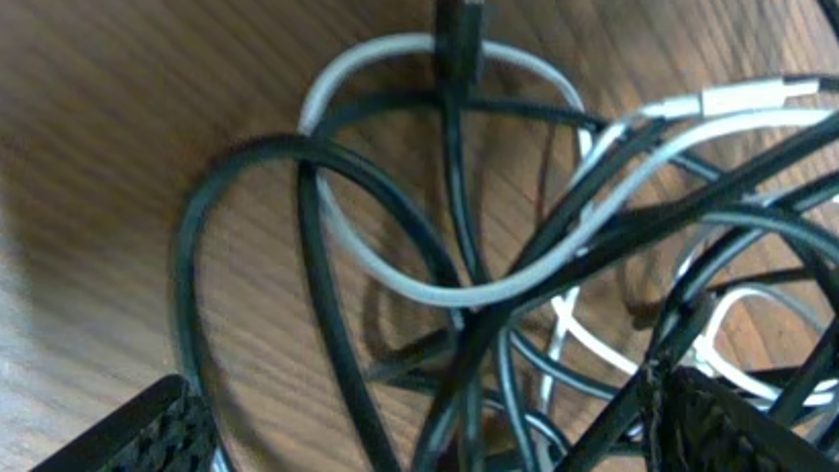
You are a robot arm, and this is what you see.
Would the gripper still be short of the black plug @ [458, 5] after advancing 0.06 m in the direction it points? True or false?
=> True.
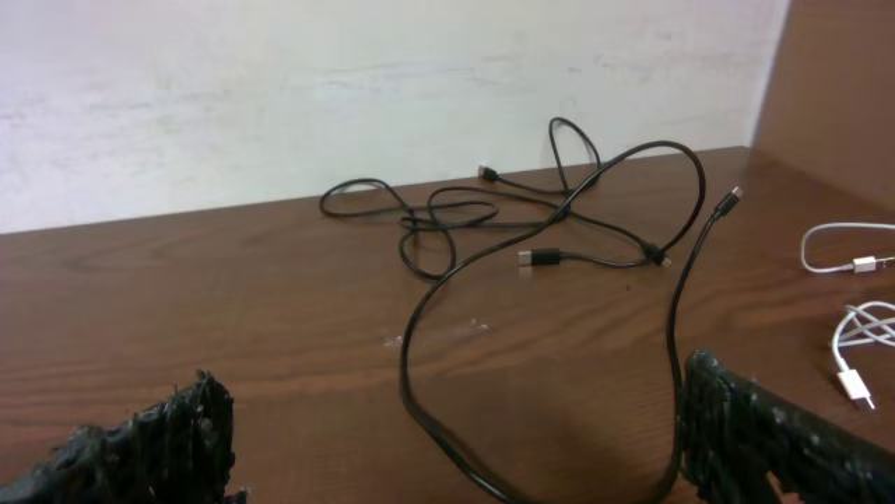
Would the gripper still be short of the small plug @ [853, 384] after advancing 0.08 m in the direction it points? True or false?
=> True.
